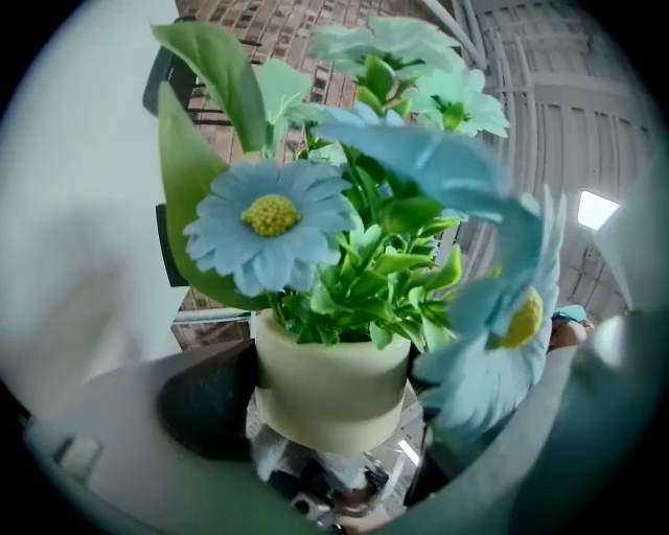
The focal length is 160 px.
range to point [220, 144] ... 0.368 meters.
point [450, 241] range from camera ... 1.205 meters.
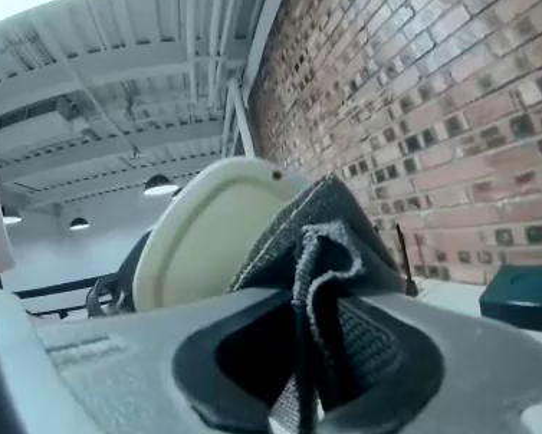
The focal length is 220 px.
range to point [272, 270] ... 0.105 meters.
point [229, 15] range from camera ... 1.148 meters.
